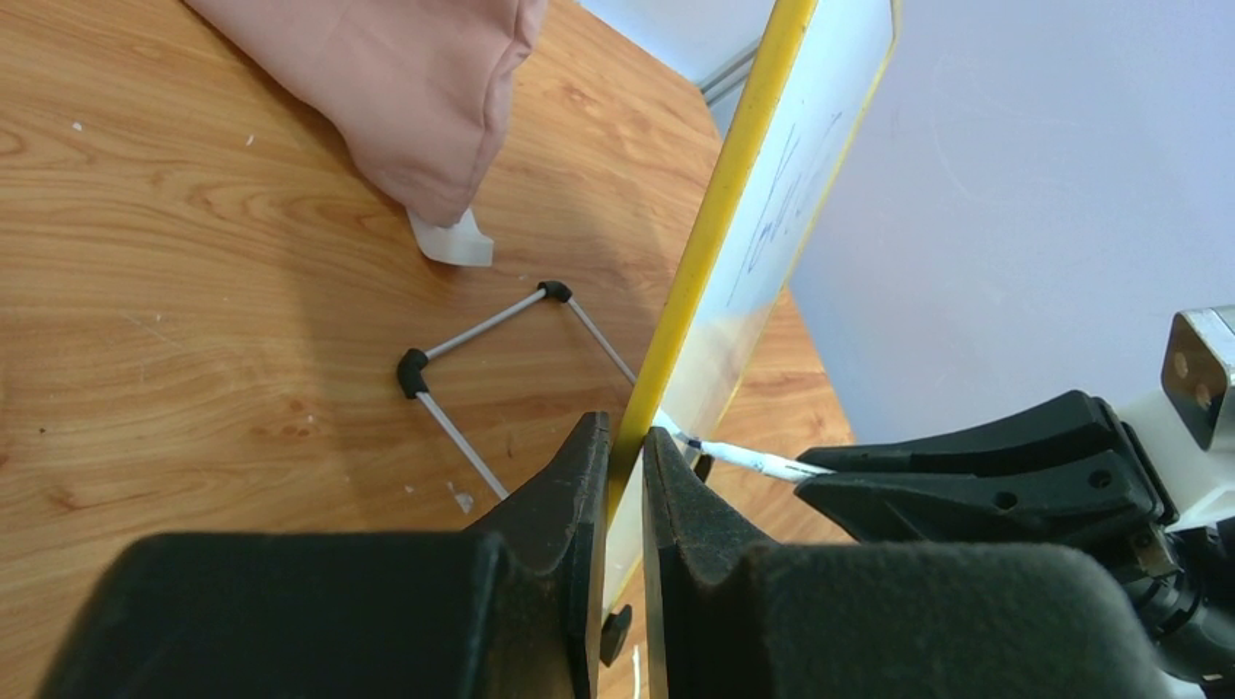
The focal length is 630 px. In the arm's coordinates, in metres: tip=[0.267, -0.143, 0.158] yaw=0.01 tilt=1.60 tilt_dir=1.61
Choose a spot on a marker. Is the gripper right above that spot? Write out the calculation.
Marker: pixel (778, 466)
Going straight down, the gripper lands at: (625, 434)
Offset right in the picture ≈ 0.131 m
Offset up in the picture ≈ 0.066 m, ignoring height (the point only appears below the landing spot because of the viewpoint)
Picture right, in the arm's axes = (cos(yaw), sin(yaw)) = (cos(0.01), sin(0.01)) = (1.000, 0.010)
Picture up, in the arm's axes = (-sin(yaw), cos(yaw)) = (-0.010, 1.000)
Move = offset right · picture right + offset up · picture up = 0.131 · (1.000, 0.010) + 0.066 · (-0.010, 1.000) = (0.130, 0.067) m
New position = tip + move = (0.267, -0.143) + (0.130, 0.067) = (0.397, -0.076) m
Distance to move = √(0.130² + 0.067²) = 0.146 m
Lined up (within 0.02 m)? 0.146 ≥ 0.02, so no
